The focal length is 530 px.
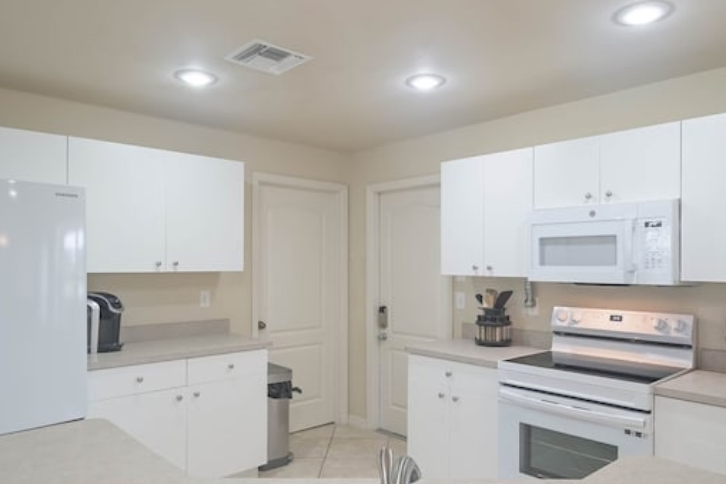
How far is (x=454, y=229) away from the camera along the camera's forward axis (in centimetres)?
347

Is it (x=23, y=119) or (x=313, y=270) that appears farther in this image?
(x=313, y=270)

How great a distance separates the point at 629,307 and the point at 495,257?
81 centimetres

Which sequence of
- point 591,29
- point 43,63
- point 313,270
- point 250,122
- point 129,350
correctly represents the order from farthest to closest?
1. point 313,270
2. point 250,122
3. point 129,350
4. point 43,63
5. point 591,29

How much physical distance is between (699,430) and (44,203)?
3103 millimetres

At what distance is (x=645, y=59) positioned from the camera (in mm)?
2486

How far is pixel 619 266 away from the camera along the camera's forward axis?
8.66 feet

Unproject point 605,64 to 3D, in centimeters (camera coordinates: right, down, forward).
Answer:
(119, -87, 256)

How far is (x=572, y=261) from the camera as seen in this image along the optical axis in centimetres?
285

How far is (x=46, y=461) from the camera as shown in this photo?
1415 mm

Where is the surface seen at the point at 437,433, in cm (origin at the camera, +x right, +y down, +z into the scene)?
(46, 118, 319)

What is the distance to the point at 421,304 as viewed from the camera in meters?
4.17

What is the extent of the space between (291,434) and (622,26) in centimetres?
369

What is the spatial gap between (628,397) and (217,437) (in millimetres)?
2327

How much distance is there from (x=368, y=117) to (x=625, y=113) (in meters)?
1.58

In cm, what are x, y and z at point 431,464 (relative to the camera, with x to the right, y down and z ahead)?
(43, 138, 320)

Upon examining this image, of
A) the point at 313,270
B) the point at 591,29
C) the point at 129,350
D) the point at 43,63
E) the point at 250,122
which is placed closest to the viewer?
the point at 591,29

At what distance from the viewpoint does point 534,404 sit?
8.70ft

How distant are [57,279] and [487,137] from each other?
273 cm

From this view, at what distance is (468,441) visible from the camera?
3002 millimetres

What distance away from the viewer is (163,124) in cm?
367

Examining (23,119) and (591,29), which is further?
(23,119)

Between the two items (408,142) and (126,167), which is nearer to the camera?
(126,167)
